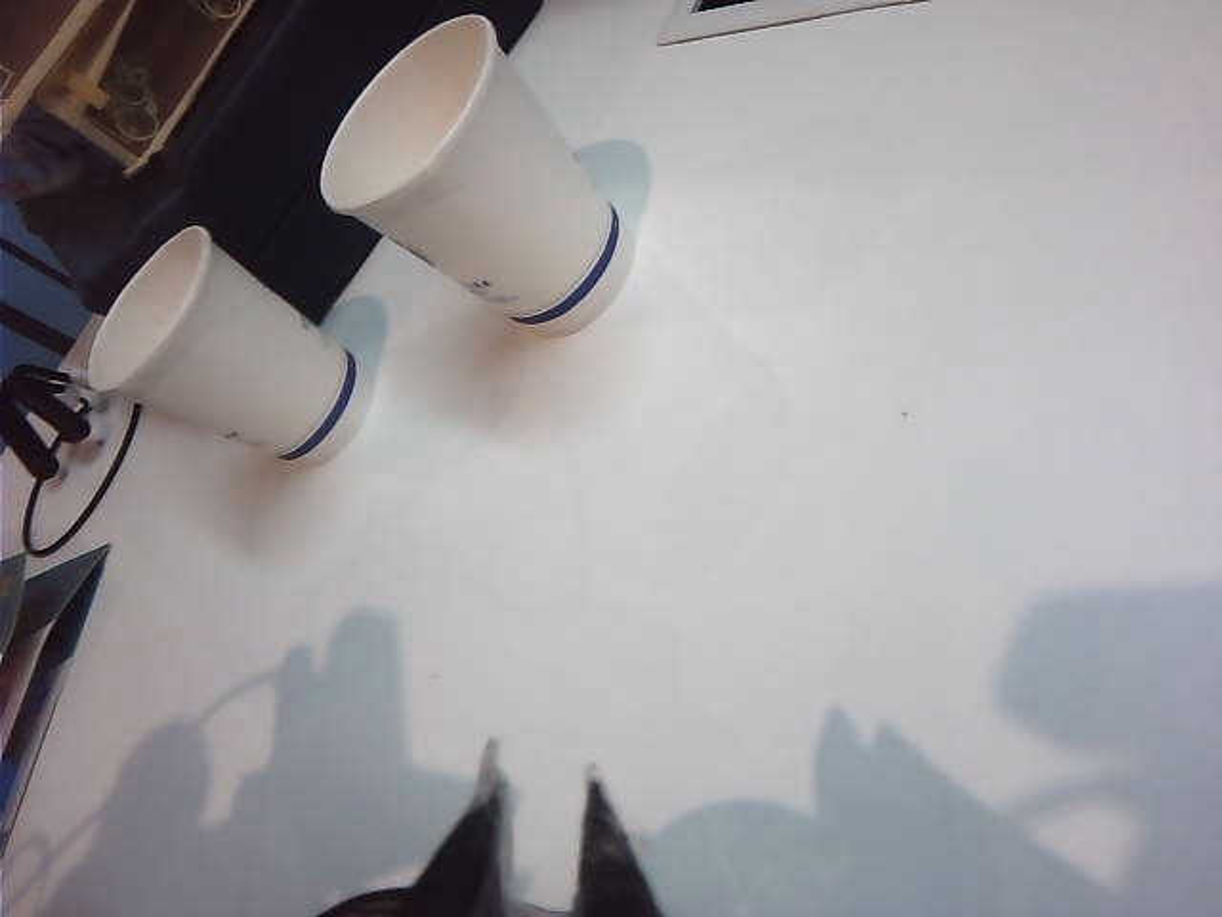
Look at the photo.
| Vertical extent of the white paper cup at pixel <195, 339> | 3.4 in. |
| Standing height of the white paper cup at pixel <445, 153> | 3.4 in. |
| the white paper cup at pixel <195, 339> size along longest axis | 4.0 in. |
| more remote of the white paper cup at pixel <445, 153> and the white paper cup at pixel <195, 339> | The white paper cup at pixel <195, 339>. |
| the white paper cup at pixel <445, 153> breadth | 2.4 in. |
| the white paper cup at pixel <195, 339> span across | 2.3 in. |
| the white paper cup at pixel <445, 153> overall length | 4.0 in. |
